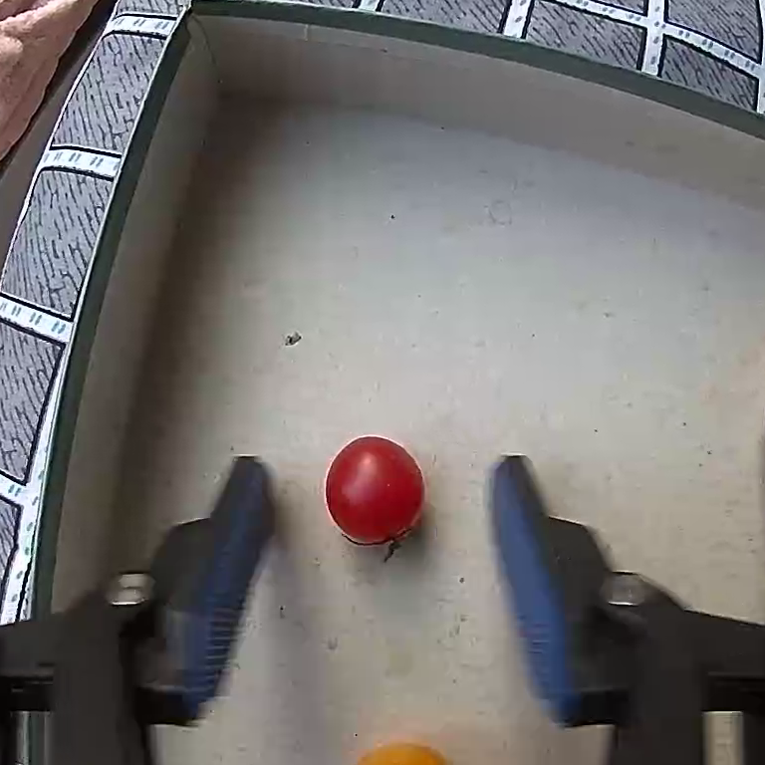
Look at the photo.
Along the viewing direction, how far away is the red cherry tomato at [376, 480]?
116mm.
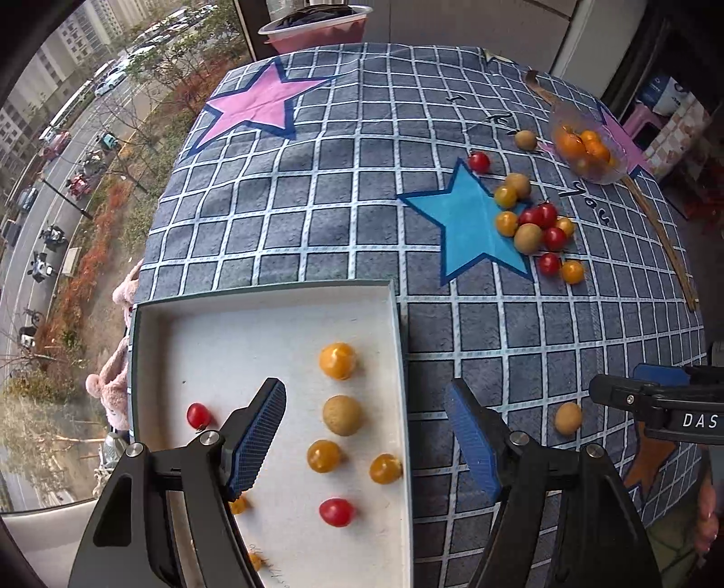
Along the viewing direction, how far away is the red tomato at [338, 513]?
151mm.
